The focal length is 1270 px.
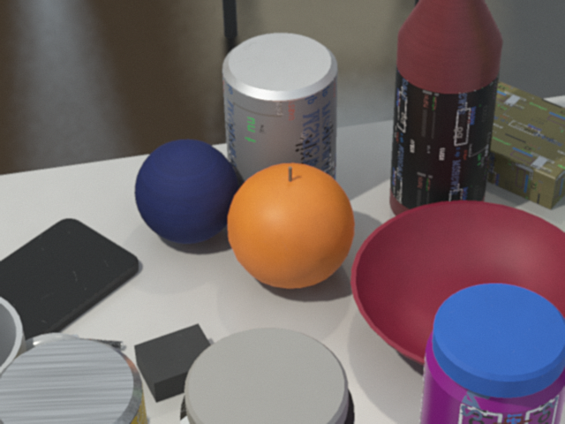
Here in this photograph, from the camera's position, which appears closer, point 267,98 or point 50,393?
point 50,393

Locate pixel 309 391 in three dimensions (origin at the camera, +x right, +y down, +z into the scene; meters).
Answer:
(0.013, 0.087, 0.616)

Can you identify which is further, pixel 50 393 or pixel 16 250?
pixel 16 250

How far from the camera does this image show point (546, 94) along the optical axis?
239.5 cm

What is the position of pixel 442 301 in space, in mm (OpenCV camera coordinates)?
(101, 56, 800)

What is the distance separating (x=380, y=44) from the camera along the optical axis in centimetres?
253.3

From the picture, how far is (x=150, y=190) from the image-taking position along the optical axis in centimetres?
81.1

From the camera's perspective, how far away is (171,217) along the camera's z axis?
0.809 meters

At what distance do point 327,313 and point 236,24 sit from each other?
1.803 m

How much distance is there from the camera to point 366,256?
2.607ft

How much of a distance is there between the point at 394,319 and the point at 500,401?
20.8 centimetres

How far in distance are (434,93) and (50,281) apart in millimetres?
270

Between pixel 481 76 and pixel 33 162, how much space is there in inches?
62.80

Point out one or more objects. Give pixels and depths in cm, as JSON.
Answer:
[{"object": "bowl", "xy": [449, 263], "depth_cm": 82.2}, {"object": "ball", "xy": [185, 191], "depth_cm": 80.3}]

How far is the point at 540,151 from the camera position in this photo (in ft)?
2.864

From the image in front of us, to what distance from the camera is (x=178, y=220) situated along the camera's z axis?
2.654 feet

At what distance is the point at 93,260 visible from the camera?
0.827 meters
